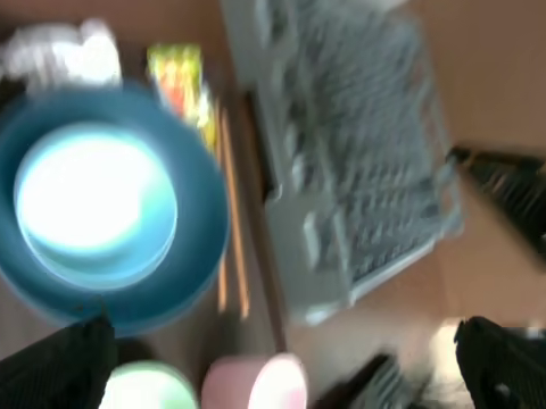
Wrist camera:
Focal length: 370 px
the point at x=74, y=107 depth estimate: 301 millimetres.
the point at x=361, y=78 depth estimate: 662 millimetres.
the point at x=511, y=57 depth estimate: 752 millimetres.
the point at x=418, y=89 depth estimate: 804 millimetres.
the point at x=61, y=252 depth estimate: 300 millimetres.
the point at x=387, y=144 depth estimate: 711 millimetres.
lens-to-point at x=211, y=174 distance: 371 millimetres.
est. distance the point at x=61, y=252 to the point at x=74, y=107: 117 millimetres.
